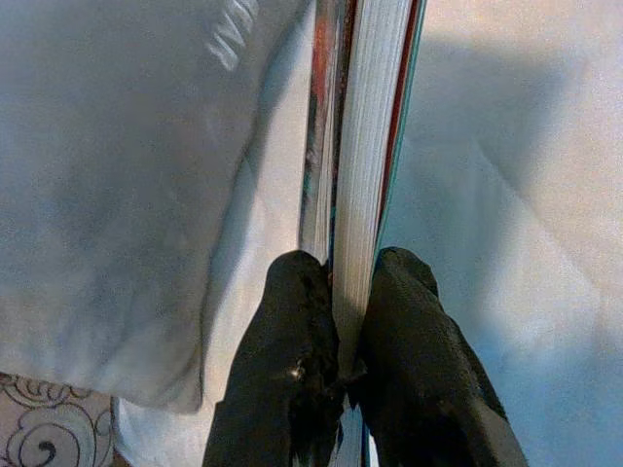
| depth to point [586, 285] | 0.166 metres |
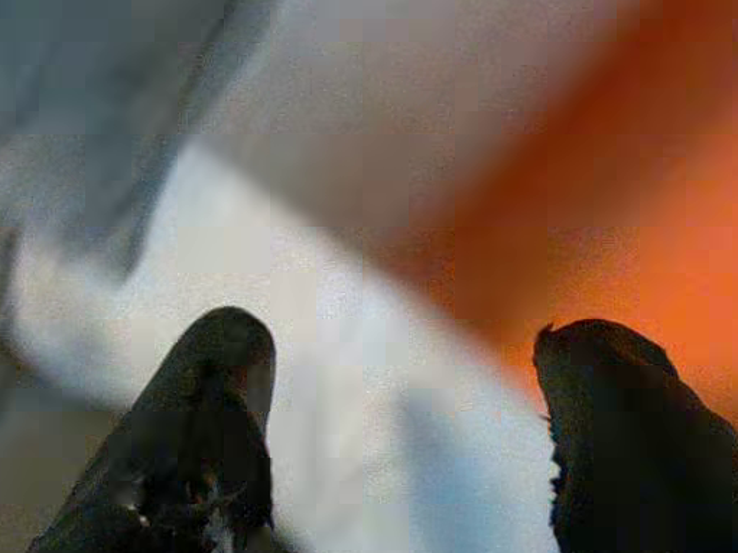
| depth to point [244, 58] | 0.256 metres |
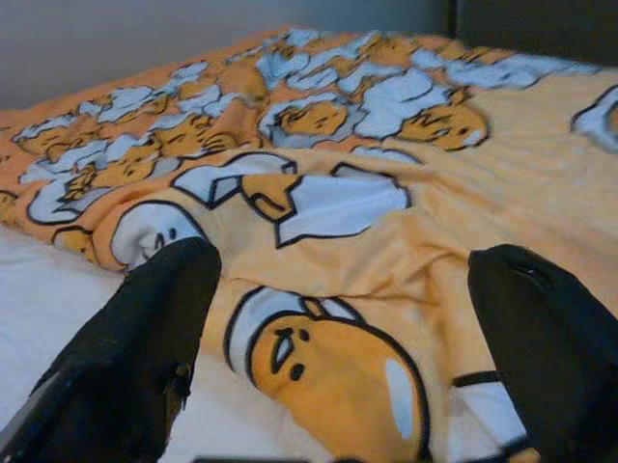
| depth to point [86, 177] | 0.541 metres |
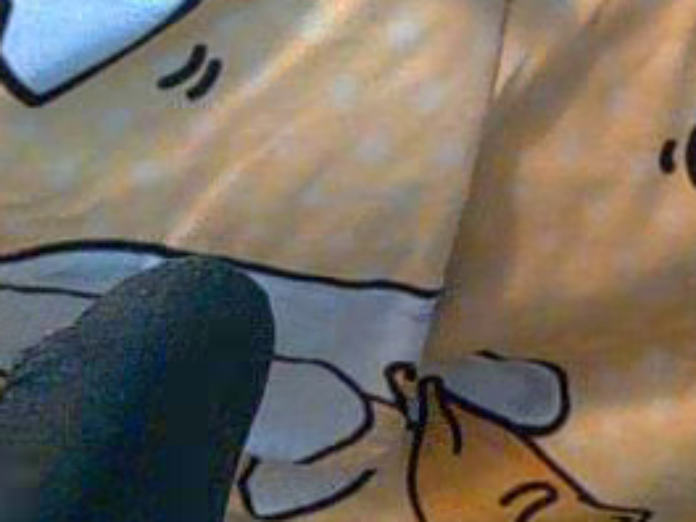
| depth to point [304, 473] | 0.586 metres |
